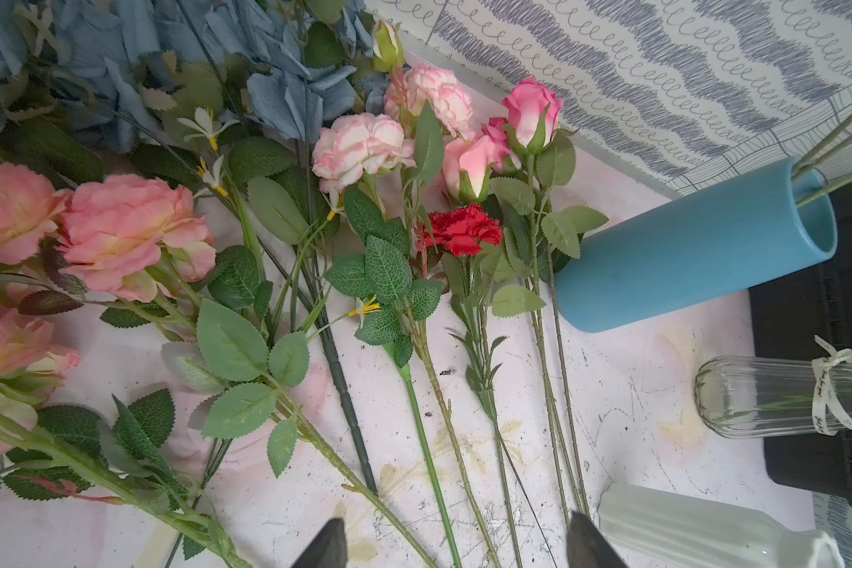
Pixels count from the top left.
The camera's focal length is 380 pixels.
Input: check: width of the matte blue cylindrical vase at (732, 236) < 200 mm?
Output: Yes.
